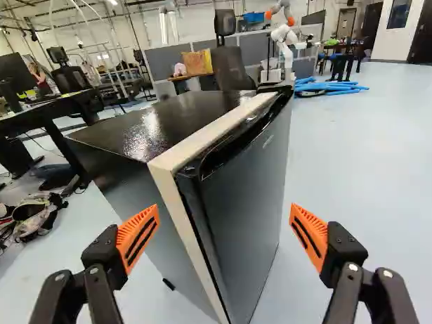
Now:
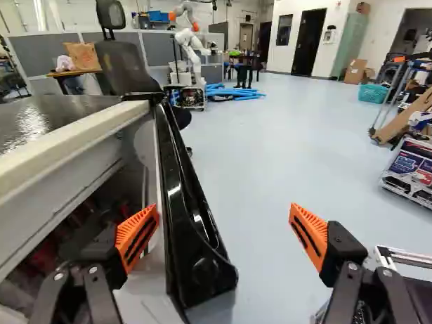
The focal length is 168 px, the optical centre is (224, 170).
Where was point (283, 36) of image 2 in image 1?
[398, 17]
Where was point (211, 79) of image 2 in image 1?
[302, 73]
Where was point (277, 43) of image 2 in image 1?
[389, 26]
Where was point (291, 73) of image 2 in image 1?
[408, 61]
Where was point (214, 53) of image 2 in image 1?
[310, 46]
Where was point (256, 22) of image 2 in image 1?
[361, 5]
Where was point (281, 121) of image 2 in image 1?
[389, 119]
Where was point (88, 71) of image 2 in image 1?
[196, 75]
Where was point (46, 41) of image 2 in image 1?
[168, 52]
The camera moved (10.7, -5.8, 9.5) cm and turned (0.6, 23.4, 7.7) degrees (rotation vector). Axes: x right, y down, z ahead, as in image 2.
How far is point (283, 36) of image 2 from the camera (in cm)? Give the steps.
In image 1: (398, 17)
Lens distortion: too large to triangulate
Depth by eye ≈ 627.2 cm
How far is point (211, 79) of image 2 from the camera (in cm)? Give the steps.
In image 1: (302, 73)
Lens distortion: small
Corrected for the turn = (302, 73) rotated by (-0.6, -23.4, -7.7) degrees = (216, 79)
Shift in x = 216 − 211 = 5 px, too small to triangulate
Depth by eye ≈ 391.1 cm
